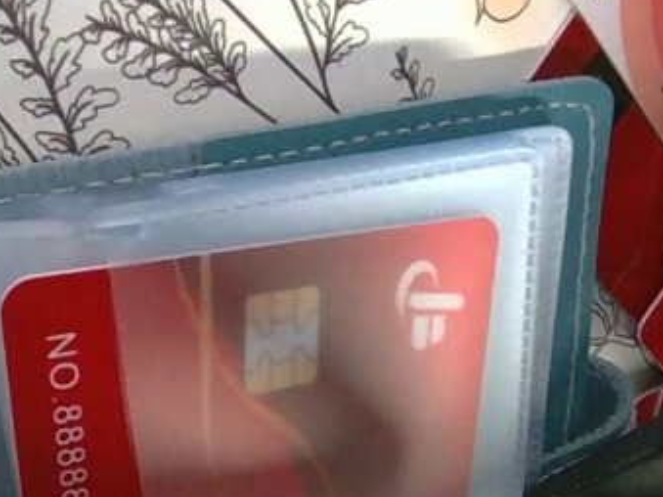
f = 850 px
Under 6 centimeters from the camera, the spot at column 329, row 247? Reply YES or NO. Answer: NO
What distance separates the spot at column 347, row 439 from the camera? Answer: 9 centimeters, roughly.
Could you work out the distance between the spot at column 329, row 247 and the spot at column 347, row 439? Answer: Roughly 2 centimeters in a straight line.
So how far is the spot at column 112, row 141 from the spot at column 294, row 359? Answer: It comes to 3 centimeters.
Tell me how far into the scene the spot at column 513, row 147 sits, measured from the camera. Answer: 10 centimeters, roughly.
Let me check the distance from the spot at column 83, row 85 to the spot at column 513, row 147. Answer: About 5 centimeters.
